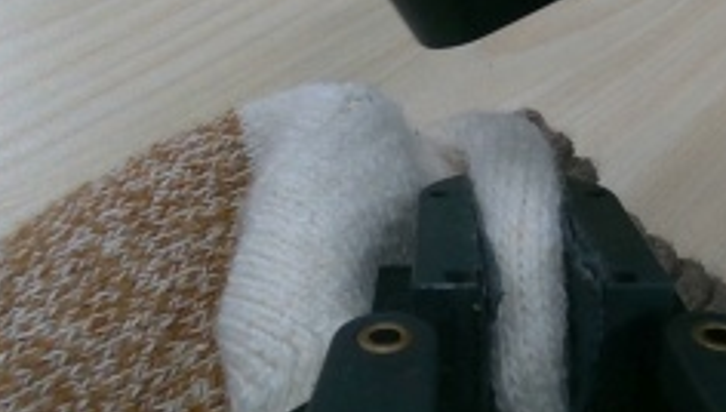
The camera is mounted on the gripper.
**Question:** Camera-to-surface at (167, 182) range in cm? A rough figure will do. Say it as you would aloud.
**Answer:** Eleven centimetres.

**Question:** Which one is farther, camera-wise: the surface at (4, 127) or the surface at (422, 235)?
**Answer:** The surface at (4, 127).

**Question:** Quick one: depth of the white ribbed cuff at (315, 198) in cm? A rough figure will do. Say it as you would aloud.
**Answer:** Eleven centimetres.

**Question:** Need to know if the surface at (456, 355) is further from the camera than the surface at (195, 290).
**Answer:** No.

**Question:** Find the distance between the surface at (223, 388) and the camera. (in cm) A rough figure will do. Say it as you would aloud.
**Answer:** Ten centimetres.

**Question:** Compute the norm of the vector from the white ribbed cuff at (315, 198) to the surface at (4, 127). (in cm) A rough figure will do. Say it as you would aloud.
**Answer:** Twelve centimetres.

